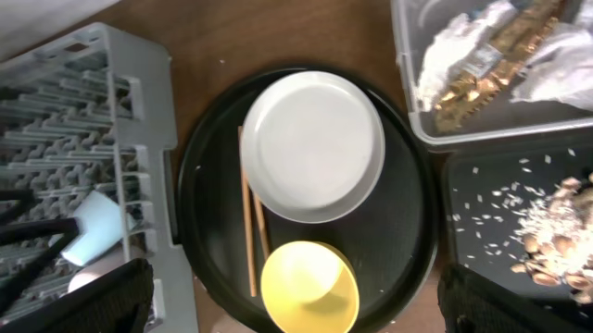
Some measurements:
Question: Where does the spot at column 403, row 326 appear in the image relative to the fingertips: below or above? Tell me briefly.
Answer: In the image, the spot at column 403, row 326 is below the fingertips.

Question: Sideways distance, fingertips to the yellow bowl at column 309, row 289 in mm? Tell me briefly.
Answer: 19 millimetres to the right, roughly.

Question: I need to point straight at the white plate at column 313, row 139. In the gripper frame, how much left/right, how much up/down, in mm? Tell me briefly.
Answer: Shift 23 millimetres to the right and 59 millimetres down.

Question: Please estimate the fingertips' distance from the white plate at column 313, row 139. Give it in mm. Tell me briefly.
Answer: Estimated at 302 millimetres.

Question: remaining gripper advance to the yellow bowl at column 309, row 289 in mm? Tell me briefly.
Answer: The yellow bowl at column 309, row 289 is 218 millimetres ahead.

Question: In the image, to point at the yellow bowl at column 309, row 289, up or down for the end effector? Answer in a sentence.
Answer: Head down to aim at the yellow bowl at column 309, row 289.

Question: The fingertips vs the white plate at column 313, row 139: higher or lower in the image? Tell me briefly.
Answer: In the image, the fingertips appear lower than the white plate at column 313, row 139.

